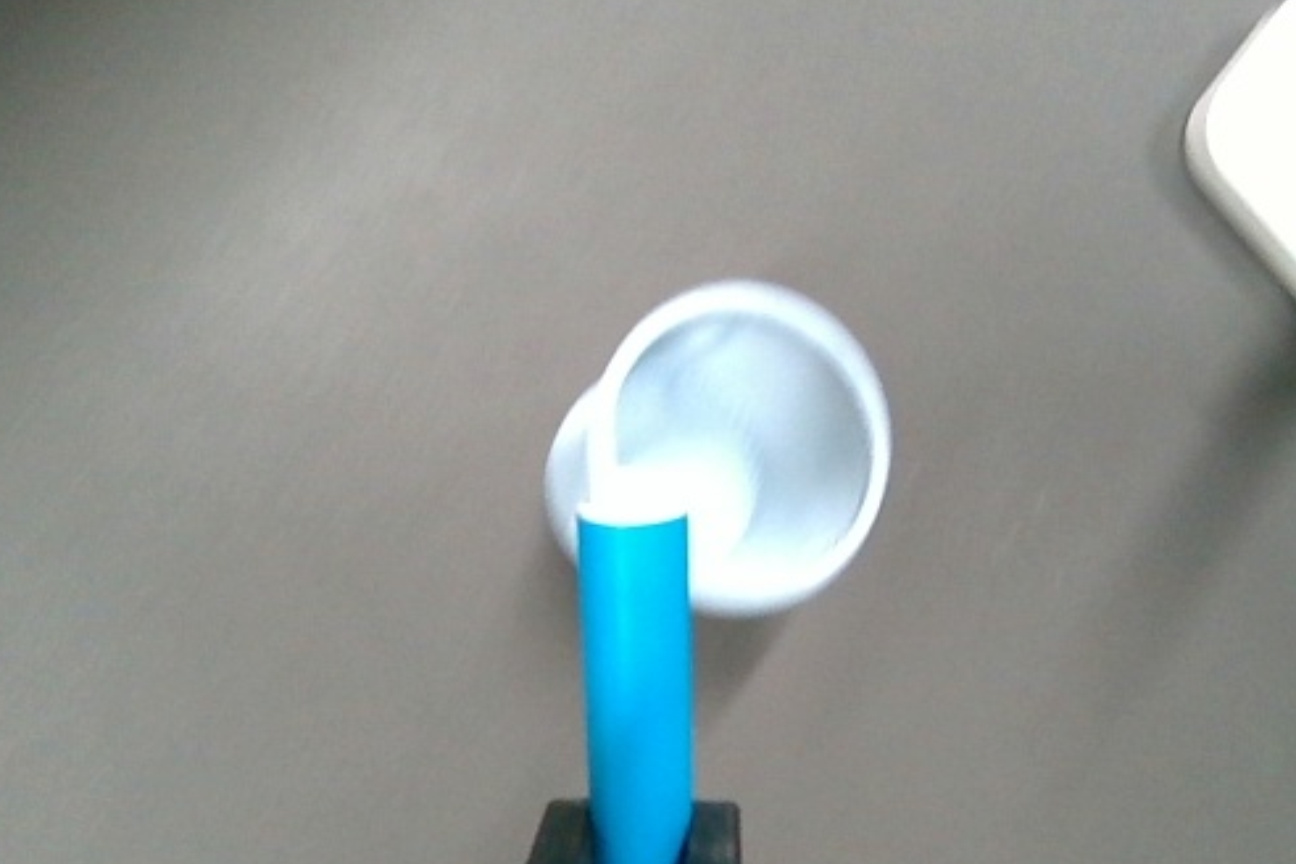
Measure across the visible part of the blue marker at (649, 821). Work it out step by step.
Real span ~ 1.4 cm
Edges: (592, 824), (687, 820)
Apparent span = sqrt((687 - 592)**2 + (824 - 820)**2) = 95 px
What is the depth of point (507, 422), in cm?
36.6
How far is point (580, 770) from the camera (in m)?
0.364
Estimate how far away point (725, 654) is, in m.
0.384
